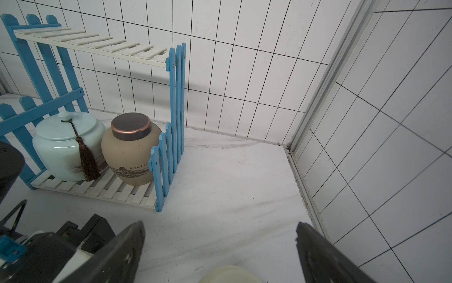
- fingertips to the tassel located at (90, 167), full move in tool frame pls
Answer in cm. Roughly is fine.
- The fingertips will meet the tassel located at (90, 167) after a gripper-frame move of 27 centimetres left, 11 centimetres down and 21 centimetres forward.
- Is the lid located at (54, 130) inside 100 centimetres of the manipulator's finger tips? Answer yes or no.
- Yes.
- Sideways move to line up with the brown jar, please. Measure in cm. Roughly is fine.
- The left/right displacement of the brown jar relative to the tool tip is 18 centimetres left.
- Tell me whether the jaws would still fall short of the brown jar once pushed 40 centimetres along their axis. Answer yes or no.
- No.
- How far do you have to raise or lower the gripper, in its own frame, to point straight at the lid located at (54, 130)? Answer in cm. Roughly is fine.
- In the gripper's frame, the vertical correction needed to align with the lid located at (54, 130) is 3 centimetres down.
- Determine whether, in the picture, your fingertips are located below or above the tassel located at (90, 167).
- The fingertips appear below the tassel located at (90, 167) in the picture.
